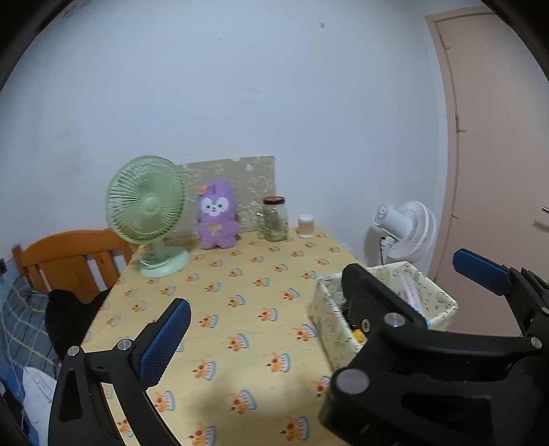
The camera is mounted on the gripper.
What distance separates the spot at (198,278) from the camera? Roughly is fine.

about 51 centimetres

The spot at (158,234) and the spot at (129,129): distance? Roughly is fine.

about 44 centimetres

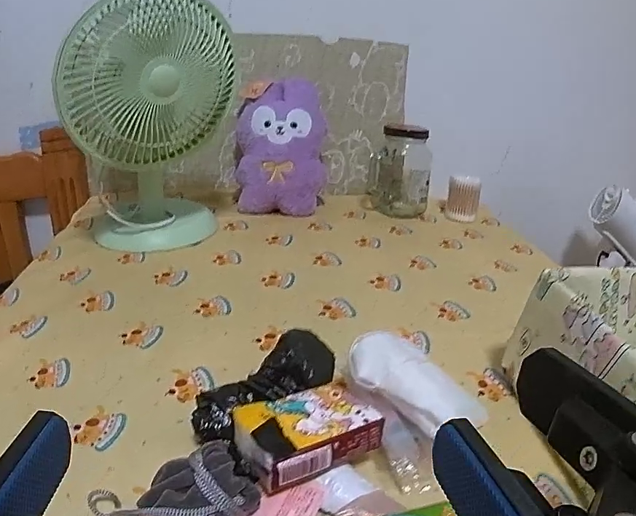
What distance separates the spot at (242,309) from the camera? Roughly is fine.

about 41 centimetres

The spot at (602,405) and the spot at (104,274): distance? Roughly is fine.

about 49 centimetres

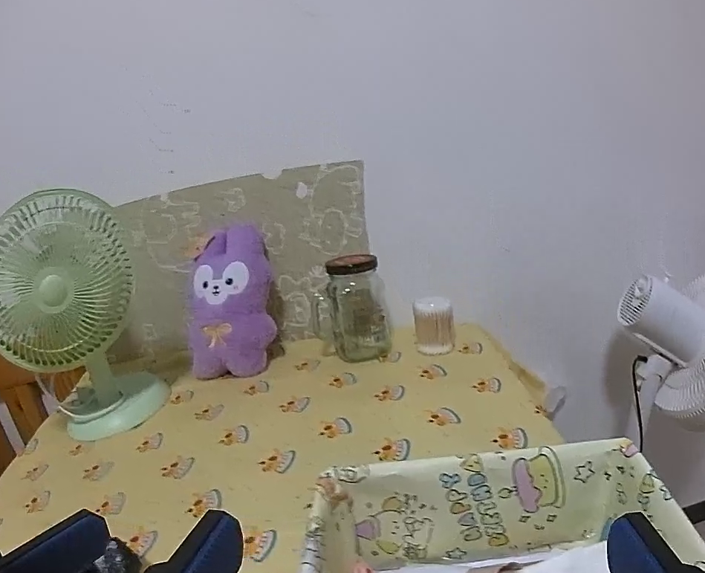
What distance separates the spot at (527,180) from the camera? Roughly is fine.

about 69 centimetres

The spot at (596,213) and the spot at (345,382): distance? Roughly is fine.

about 51 centimetres

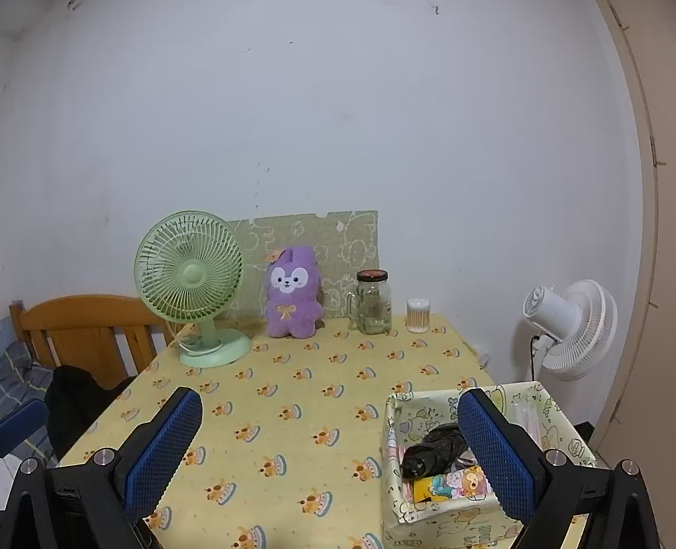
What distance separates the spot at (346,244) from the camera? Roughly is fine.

about 78 centimetres

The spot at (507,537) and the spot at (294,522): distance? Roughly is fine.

about 22 centimetres

